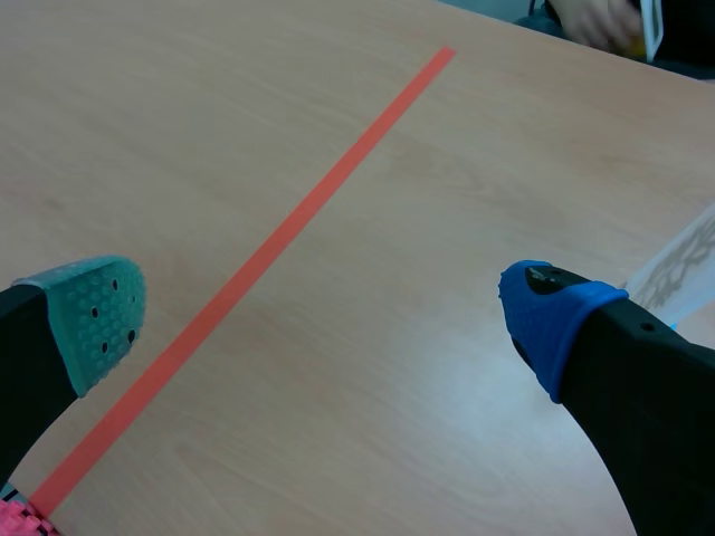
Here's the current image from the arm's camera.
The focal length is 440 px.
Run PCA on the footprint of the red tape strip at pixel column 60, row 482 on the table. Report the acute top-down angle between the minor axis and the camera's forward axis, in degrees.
57°.

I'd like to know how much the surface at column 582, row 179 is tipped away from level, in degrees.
0°.

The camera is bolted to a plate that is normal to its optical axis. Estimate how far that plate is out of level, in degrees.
31°.

